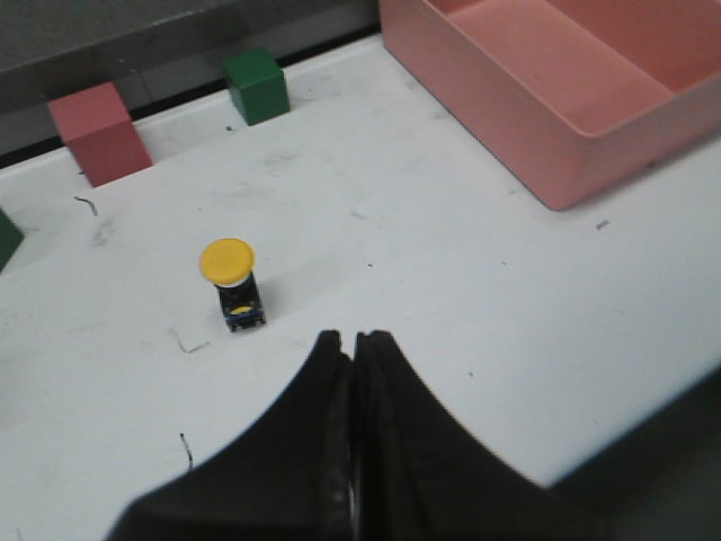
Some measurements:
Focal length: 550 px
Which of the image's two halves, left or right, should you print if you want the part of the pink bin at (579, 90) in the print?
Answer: Right.
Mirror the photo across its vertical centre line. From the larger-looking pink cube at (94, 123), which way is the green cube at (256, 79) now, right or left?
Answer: Left.
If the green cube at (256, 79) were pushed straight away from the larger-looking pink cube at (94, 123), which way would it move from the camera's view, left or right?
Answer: Right.
